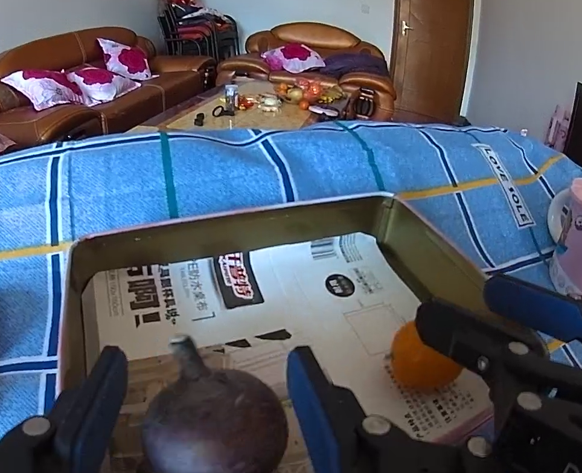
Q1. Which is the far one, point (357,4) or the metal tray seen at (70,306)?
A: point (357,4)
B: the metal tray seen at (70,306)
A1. A

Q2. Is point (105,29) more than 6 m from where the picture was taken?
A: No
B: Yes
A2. A

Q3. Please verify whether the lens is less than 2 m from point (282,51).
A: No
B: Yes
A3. A

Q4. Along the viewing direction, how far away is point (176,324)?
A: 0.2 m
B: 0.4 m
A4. A

